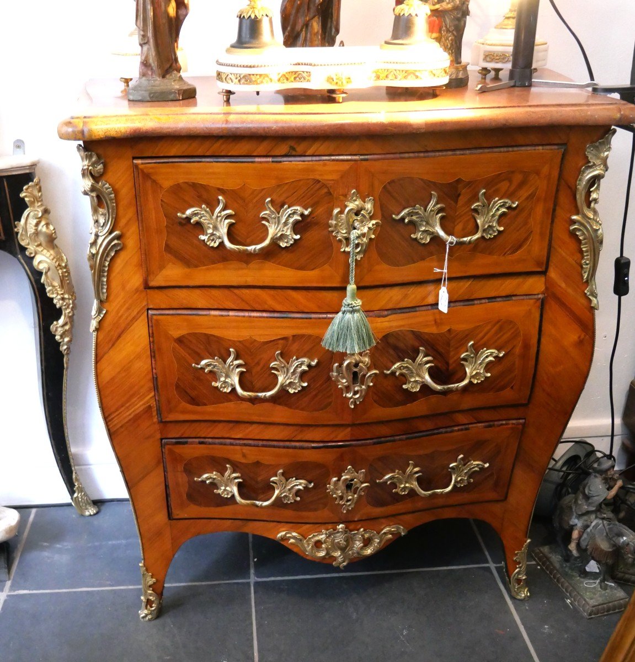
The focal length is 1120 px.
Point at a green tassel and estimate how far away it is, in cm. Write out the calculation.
Location: (350, 320)
Endpoints: (348, 353), (353, 230)
Size in pixels = sqrt((353 - 348)^2 + (353 - 230)^2) = 123 px
Actual size: about 20.2 cm
Distance = focal length * actual size / size in pixels = 1120 * 20.2 / 123 = 183.9 cm
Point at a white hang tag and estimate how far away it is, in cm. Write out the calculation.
Location: (445, 279)
Endpoints: (442, 311), (450, 237)
Size in pixels = sqrt((450 - 442)^2 + (311 - 237)^2) = 74 px
Actual size: about 12.8 cm
Distance = focal length * actual size / size in pixels = 1120 * 12.8 / 74 = 193.7 cm
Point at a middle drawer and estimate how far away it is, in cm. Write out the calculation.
Location: (334, 383)
Endpoints: (154, 372), (535, 353)
Size in pixels = sqrt((535 - 154)^2 + (372 - 353)^2) = 381 px
Actual size: about 67.3 cm
Distance = focal length * actual size / size in pixels = 1120 * 67.3 / 381 = 197.8 cm
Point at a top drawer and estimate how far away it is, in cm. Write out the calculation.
Location: (326, 190)
Endpoints: (141, 226), (551, 206)
Size in pixels = sqrt((551 - 141)^2 + (226 - 206)^2) = 410 px
Actual size: about 68.2 cm
Distance = focal length * actual size / size in pixels = 1120 * 68.2 / 410 = 186.3 cm
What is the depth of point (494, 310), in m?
1.962
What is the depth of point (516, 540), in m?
2.248
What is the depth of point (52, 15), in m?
2.194
